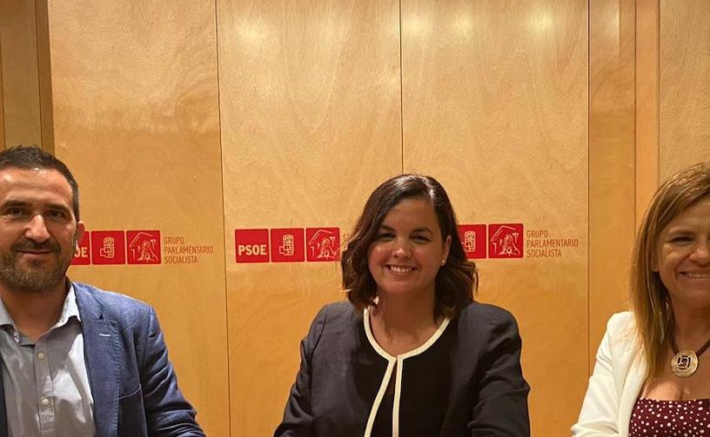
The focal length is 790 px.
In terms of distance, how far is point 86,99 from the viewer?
4.01 m

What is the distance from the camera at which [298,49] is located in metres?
3.95

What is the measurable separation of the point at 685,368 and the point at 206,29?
287 cm

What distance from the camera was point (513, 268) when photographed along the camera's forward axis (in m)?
3.98

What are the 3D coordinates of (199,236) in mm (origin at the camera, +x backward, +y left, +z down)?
(-4053, 793, 94)

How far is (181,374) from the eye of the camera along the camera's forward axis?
4.10 m

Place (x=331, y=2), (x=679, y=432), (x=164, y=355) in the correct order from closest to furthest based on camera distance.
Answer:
(x=679, y=432), (x=164, y=355), (x=331, y=2)

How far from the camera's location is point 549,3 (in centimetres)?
392

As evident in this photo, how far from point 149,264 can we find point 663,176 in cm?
255

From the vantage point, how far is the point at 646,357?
2009 mm

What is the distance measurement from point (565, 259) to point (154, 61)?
2.29 metres

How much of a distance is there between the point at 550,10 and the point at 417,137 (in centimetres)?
91

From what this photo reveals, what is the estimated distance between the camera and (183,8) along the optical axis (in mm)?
3970

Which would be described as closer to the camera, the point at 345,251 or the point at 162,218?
the point at 345,251

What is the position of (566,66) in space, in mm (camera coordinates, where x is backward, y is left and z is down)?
(-3906, -1050, -754)

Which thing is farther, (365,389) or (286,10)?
(286,10)

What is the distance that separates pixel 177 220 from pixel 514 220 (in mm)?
1712

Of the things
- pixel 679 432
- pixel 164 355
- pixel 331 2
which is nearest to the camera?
pixel 679 432

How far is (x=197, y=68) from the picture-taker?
399 centimetres

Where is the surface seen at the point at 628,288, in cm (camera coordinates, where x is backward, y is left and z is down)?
(-213, -75, 19)

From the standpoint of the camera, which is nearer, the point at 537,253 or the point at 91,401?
the point at 91,401

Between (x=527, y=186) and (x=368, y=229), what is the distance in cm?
198

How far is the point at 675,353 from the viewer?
202cm
